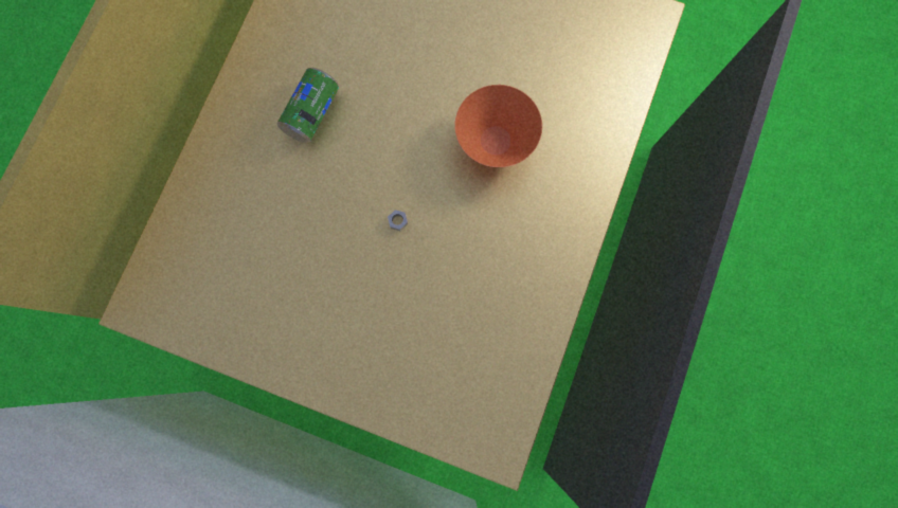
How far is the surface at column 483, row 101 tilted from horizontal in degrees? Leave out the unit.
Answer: 59
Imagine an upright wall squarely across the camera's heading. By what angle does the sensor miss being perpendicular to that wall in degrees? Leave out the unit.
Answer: 10
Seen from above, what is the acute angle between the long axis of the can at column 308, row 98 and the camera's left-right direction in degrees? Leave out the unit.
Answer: 65
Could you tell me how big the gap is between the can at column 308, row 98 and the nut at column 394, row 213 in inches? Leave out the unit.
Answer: 8
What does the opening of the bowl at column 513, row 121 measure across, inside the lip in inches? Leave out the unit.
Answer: 6
